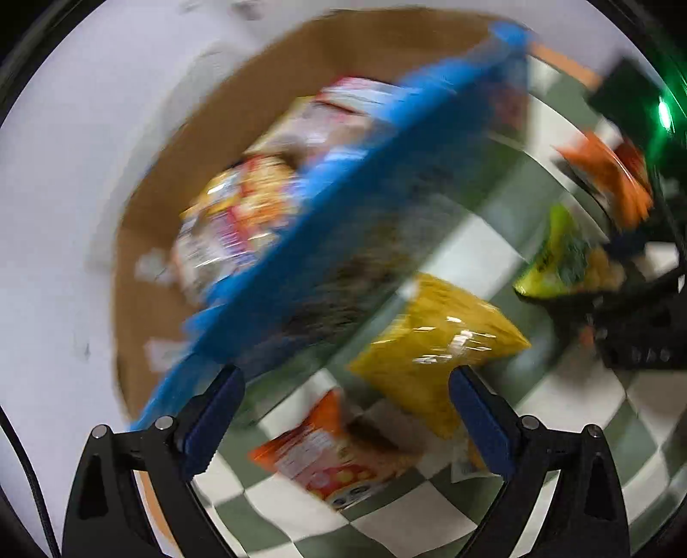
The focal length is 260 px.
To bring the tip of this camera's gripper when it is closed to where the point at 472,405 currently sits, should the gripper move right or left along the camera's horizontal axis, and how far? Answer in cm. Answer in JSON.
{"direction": "right", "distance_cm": 4.7}

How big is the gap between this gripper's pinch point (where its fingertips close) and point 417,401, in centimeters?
5.4

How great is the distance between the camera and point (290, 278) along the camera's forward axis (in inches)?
3.15

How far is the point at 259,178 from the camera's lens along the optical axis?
0.201 meters

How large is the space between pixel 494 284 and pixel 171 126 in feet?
5.122

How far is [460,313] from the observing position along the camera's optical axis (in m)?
0.134

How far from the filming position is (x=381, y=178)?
0.072 m

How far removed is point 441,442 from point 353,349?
0.275 ft

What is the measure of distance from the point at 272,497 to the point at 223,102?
1.214ft

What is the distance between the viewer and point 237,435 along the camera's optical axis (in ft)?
0.613

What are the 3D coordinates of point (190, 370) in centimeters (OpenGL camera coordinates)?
(-5.2, -2.8, -7.7)

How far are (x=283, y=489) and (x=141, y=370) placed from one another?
0.467ft

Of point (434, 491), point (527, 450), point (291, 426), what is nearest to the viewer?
point (527, 450)

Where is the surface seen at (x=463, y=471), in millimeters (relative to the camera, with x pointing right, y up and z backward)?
(76, -115, -124)

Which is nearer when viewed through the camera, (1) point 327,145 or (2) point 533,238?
(2) point 533,238

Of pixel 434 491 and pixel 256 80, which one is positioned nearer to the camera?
pixel 434 491

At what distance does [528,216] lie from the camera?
136 mm

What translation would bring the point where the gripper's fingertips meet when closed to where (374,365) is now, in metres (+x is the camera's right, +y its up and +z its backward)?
(0.019, -0.011, -0.021)

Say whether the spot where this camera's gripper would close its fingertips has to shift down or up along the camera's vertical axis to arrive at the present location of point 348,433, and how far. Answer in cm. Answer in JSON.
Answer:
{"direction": "down", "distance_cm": 5.7}

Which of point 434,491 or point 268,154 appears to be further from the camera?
point 268,154

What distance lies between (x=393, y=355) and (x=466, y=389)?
0.063 meters

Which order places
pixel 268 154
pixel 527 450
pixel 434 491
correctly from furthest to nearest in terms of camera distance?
pixel 268 154 > pixel 434 491 > pixel 527 450

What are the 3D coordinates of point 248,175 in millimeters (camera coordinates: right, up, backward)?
(-83, 99, -207)

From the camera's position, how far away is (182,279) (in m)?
0.207

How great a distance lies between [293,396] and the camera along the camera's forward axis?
0.176 meters

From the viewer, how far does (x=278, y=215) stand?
18.4cm

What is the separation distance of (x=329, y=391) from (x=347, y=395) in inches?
0.46
